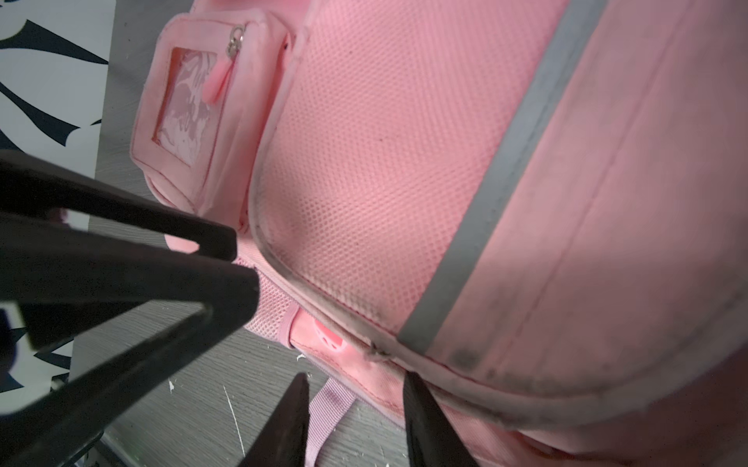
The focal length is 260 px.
> If a second camera were placed far out along the first camera's view direction, facing back at it, which object would it see as more distant, the grey strip at [487, 219] or the pink strap at [333, 399]?
The grey strip.
> After mirroring the image left-to-right, would the pink strap at [333, 399] sit to the left or right of the grey strip at [487, 219]?
Right.
> If a banner gradually covered the image from the bottom up, which of the pink strap at [333, 399] or the grey strip at [487, 219] would be hidden first?
The pink strap.
> To swap the grey strip at [487, 219] and the pink strap at [333, 399], which way should someone at the camera slide the grey strip at [487, 219], right or left?
Left.
> If you spun the picture half a turn, which of the grey strip at [487, 219] or the pink strap at [333, 399] would sit higher in the frame?
The pink strap.
